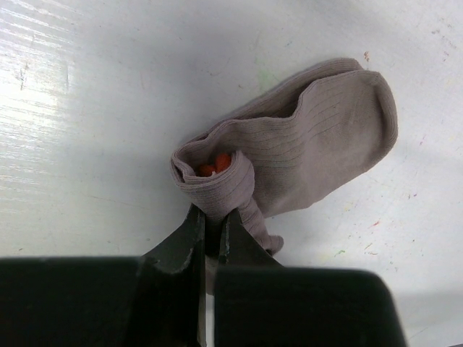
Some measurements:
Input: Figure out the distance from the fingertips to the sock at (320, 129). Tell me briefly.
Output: About 7.5cm from the sock.
